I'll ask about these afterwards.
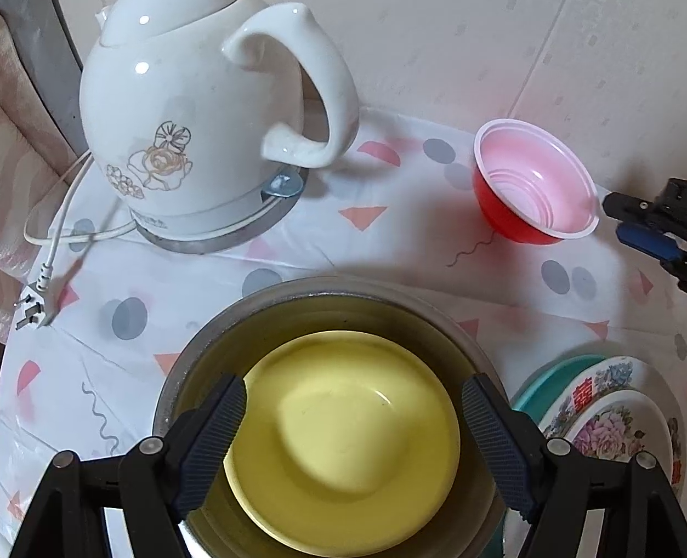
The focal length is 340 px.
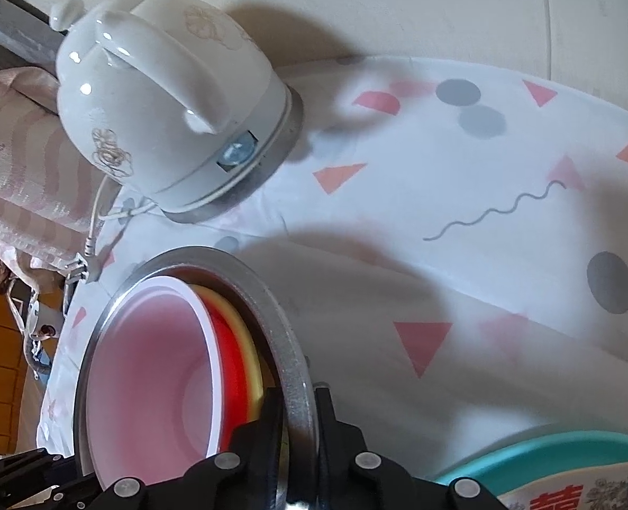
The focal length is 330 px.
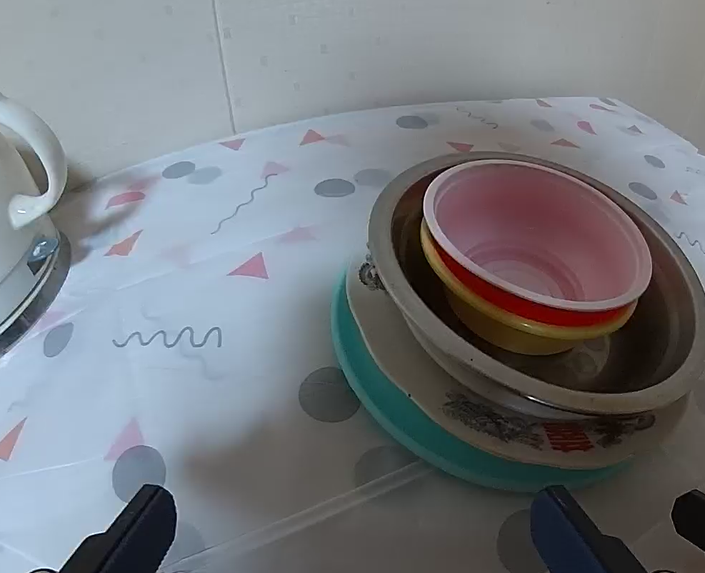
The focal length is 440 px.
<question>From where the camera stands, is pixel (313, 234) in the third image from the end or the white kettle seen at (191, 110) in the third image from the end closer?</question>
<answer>the white kettle seen at (191, 110) in the third image from the end</answer>
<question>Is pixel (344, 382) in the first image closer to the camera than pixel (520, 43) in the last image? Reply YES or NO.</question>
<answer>YES</answer>
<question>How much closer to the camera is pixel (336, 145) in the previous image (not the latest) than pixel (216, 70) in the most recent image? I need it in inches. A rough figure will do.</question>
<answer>6 inches</answer>
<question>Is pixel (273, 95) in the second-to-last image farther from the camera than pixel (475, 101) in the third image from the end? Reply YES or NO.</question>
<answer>NO</answer>
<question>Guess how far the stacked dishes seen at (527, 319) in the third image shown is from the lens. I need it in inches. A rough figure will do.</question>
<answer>7 inches</answer>
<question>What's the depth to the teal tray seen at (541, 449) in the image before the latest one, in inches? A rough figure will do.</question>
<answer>3 inches</answer>
